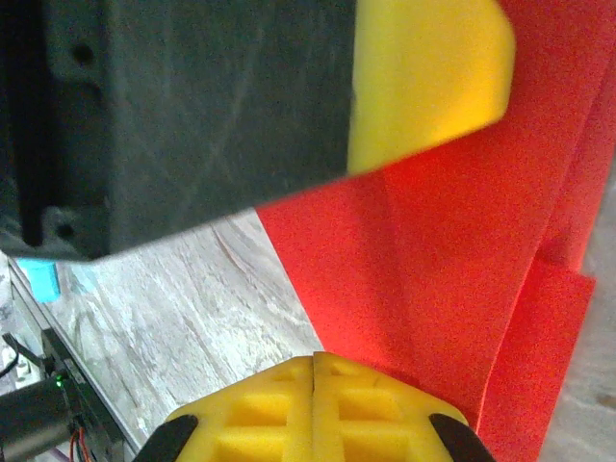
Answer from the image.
- estimated depth of the red paper at [443, 250]: 9.0 cm
- the surface at [505, 80] depth (from camera): 6.4 cm
- est. distance the red paper at [443, 250] to the surface at [494, 98]: 3.8 cm
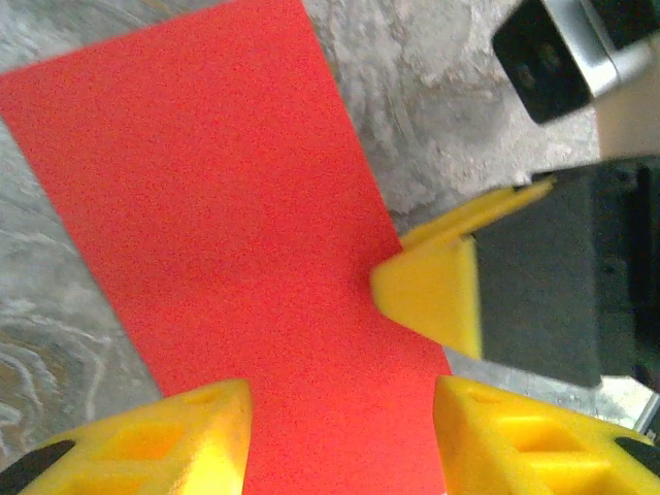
- estimated depth of the surface at [240, 296]: 14.4 cm
- the surface at [602, 77] depth (from camera): 12.4 cm
- est. distance the surface at [270, 241] to the red sheet at [206, 206]: 2.5 cm
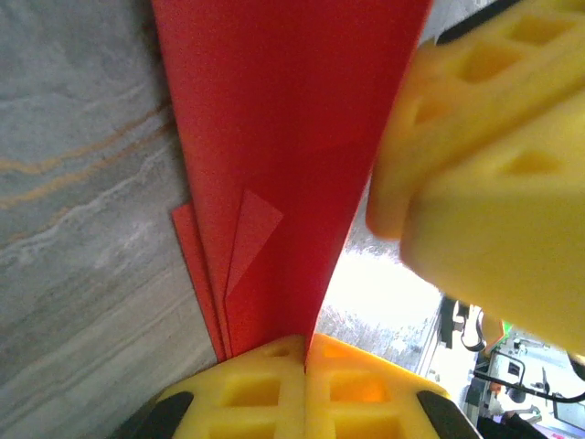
- estimated depth of the surface at [337, 344]: 8.2 cm
- the folded layers at [284, 128] depth (from camera): 6.3 cm
- est. distance the surface at [161, 281] to the folded layers at [284, 128]: 3.4 cm
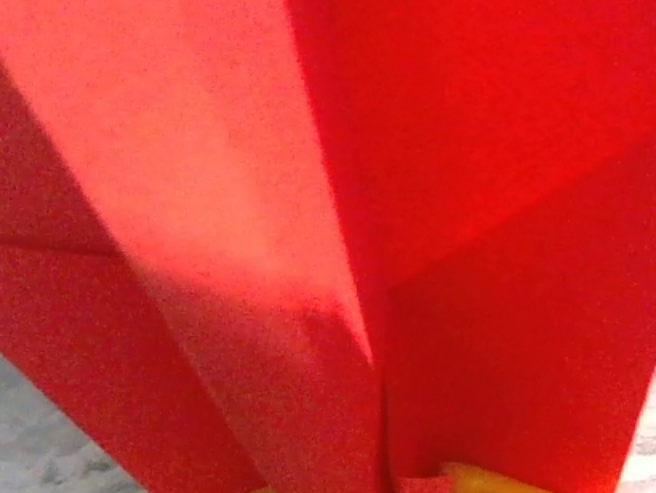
- estimated depth of the surface at [508, 461]: 8.2 cm
- the surface at [629, 5] depth (from camera): 8.0 cm
- est. distance the surface at [532, 36] to the surface at [629, 5]: 1.3 cm
